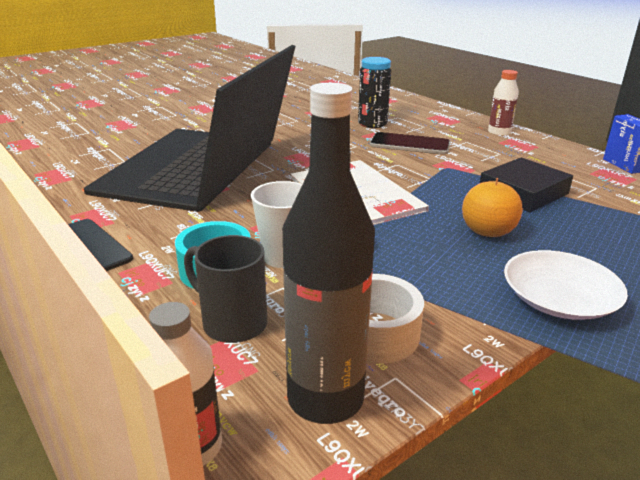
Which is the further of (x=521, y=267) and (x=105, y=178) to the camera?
(x=105, y=178)

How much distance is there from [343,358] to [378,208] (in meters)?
0.428

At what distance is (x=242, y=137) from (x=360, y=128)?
1.226ft

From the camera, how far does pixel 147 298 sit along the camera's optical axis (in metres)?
0.692

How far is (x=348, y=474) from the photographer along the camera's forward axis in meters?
0.478

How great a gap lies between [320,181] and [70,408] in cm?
42.7

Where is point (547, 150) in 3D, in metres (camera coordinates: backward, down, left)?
(-1.136, -0.179, -0.456)

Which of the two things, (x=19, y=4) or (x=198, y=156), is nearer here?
(x=198, y=156)

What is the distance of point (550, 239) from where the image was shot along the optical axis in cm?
82.2

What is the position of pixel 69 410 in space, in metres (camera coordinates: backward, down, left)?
(-0.659, 0.198, 0.291)

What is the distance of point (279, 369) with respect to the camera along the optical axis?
1.925 ft

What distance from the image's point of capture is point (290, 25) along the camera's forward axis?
8.036 feet

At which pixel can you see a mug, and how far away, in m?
(230, 289), 0.586 m

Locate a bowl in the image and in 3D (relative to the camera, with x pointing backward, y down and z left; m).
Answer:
(565, 284), at (-0.716, 0.056, -0.310)

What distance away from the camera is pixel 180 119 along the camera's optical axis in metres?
1.285

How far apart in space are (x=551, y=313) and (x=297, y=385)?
31.1cm

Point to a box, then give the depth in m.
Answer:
[531,182], 0.910 m

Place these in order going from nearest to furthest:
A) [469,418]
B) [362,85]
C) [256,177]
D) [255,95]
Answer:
[255,95]
[256,177]
[362,85]
[469,418]

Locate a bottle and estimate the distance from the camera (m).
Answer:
(327, 271), 0.440 m

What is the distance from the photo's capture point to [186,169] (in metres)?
1.005

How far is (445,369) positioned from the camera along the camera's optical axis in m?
0.589
